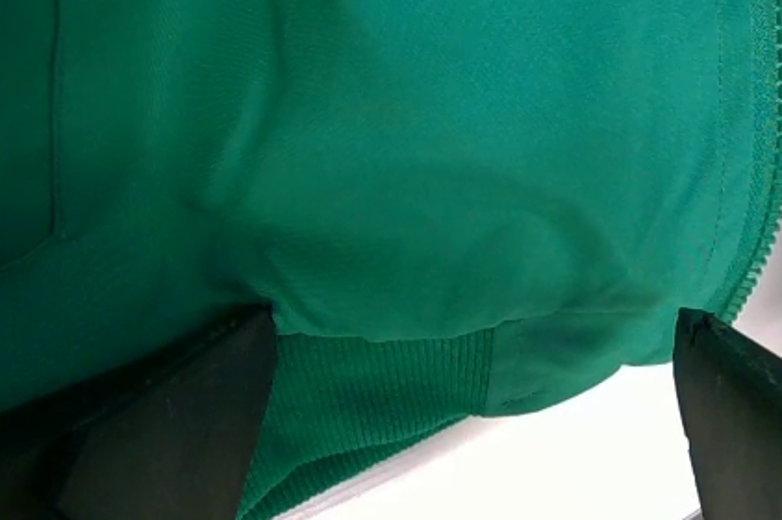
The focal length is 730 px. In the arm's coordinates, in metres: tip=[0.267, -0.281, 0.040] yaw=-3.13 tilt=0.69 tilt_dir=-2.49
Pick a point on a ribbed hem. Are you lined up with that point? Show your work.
Ribbed hem: pixel (382, 391)
Spot straight below the gripper: (469, 323)
Offset right in the image ≈ -0.017 m
Offset up in the image ≈ -0.015 m
Image right, in the arm's axes = (cos(yaw), sin(yaw)) = (cos(-3.13), sin(-3.13)) = (-1.000, -0.012)
Image up, in the arm's axes = (-sin(yaw), cos(yaw)) = (0.012, -1.000)
Move = offset right × image right + offset up × image up = -0.017 × (-1.000, -0.012) + (-0.015) × (0.012, -1.000) = (0.017, 0.015) m
New position = tip + move = (0.267, -0.281) + (0.017, 0.015) = (0.284, -0.266) m
Length of the move = √(0.017² + 0.015²) = 0.023 m
Lined up (within 0.02 m)? 0.023 ≥ 0.02, so no
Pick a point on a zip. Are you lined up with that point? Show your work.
Zip: pixel (773, 69)
Spot straight below the gripper: (469, 323)
Offset right in the image ≈ 0.055 m
Offset up in the image ≈ 0.049 m
Image right, in the arm's axes = (cos(yaw), sin(yaw)) = (cos(-3.13), sin(-3.13)) = (-1.000, -0.012)
Image up, in the arm's axes = (-sin(yaw), cos(yaw)) = (0.012, -1.000)
Move = offset right × image right + offset up × image up = 0.055 × (-1.000, -0.012) + 0.049 × (0.012, -1.000) = (-0.054, -0.050) m
New position = tip + move = (0.267, -0.281) + (-0.054, -0.050) = (0.213, -0.331) m
Length of the move = √((-0.054)² + (-0.050)²) = 0.074 m
Lined up (within 0.02 m)? 0.074 ≥ 0.02, so no
